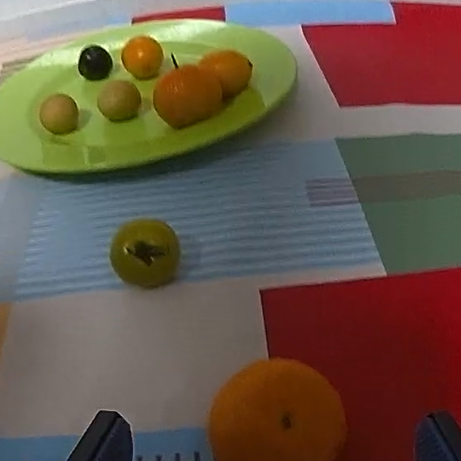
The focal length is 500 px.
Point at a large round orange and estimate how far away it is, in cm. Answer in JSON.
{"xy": [277, 428], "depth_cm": 13.3}
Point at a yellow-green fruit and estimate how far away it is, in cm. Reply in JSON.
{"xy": [145, 248], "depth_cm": 19.4}
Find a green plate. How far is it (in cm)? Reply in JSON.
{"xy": [104, 145], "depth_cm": 27.5}
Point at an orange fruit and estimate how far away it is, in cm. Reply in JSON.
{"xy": [186, 94], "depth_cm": 26.4}
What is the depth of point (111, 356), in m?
0.187
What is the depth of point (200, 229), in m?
0.234
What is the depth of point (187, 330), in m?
0.196
